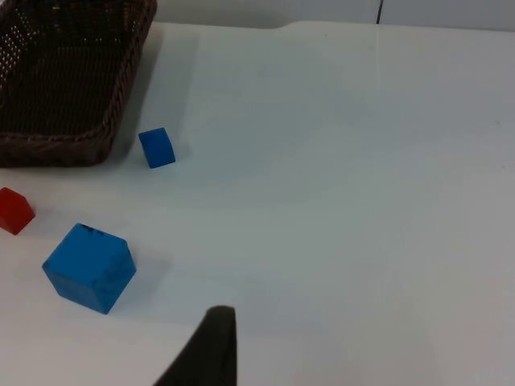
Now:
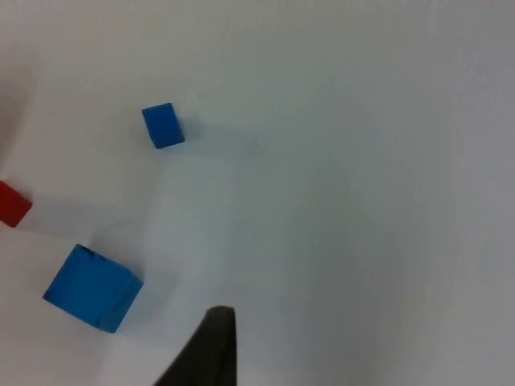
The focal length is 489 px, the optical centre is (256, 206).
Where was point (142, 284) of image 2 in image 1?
[135, 270]
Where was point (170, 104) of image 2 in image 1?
[164, 130]
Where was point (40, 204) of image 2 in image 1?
[42, 216]
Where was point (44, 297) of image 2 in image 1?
[42, 266]
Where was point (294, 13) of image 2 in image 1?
[264, 74]
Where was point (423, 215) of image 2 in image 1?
[392, 204]
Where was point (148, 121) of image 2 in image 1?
[143, 143]
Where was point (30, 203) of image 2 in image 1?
[33, 214]
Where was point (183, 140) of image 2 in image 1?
[174, 160]
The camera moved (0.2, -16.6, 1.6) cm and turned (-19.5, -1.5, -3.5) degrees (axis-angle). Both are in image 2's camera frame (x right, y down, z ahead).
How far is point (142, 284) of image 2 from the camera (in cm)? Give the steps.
Same point in image 1: (135, 270)
Lens distortion: small
Without the rotation = (135, 270) rotated by (19.5, 1.5, 3.5) degrees = (148, 95)
Parallax in y = 95 - 284 = -189 px
Pixels from centre = 95 - 206 = -111 px
Depth = (focal length * move down - pixels from centre * move ahead) / parallax = (489 * (-16.6) - (-111) * 1.6) / (-189) = (-8117.4 - (-177.6)) / (-189) = -7939.8 / (-189) = 42.0 cm
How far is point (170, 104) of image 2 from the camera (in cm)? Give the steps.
Same point in image 1: (164, 130)
Lens distortion: small
Without the rotation = (164, 130) rotated by (19.5, 1.5, 3.5) degrees = (178, -63)
Parallax in y = -63 - 104 = -167 px
Pixels from centre = -63 - 206 = -269 px
Depth = (focal length * move down - pixels from centre * move ahead) / parallax = (489 * (-16.6) - (-269) * 1.6) / (-167) = (-8117.4 - (-430.4)) / (-167) = -7687 / (-167) = 46.0 cm
